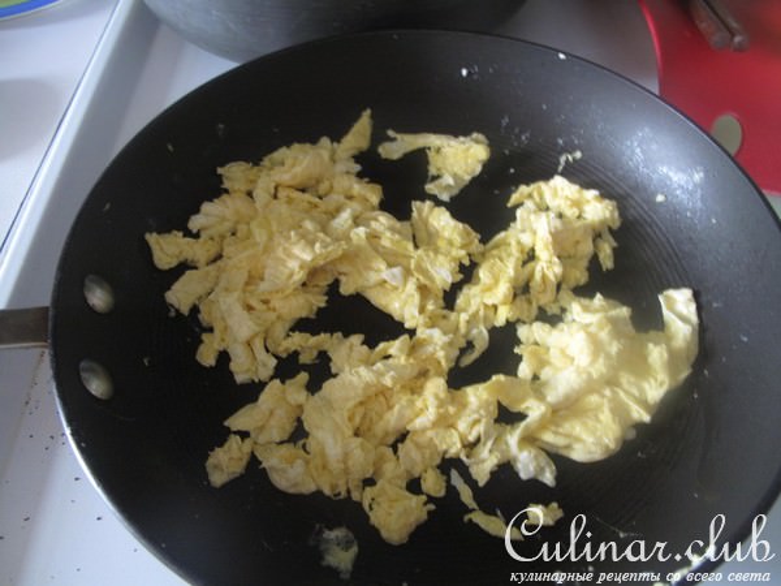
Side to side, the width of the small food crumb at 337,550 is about 0.013 m.
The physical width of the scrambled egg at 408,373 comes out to 0.205 m.
